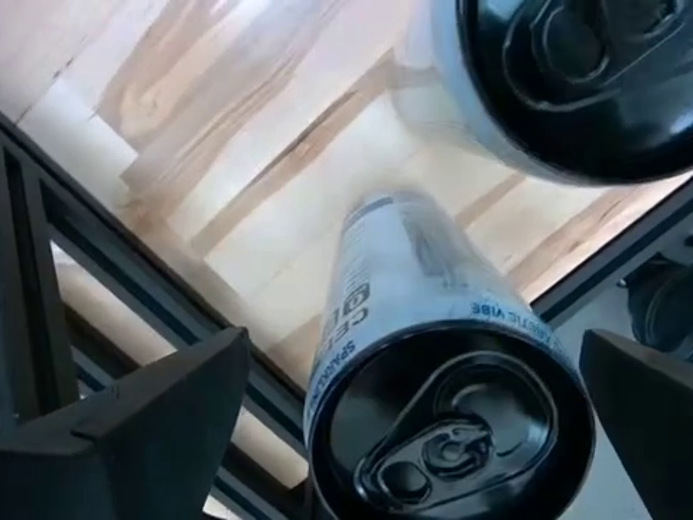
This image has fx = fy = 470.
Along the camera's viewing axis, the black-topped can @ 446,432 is 88 millimeters out.
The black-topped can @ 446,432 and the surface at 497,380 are 14 millimeters apart.
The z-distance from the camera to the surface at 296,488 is 286 millimeters.
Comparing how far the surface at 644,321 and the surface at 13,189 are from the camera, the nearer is the surface at 13,189.
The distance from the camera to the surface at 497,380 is 86 millimeters.
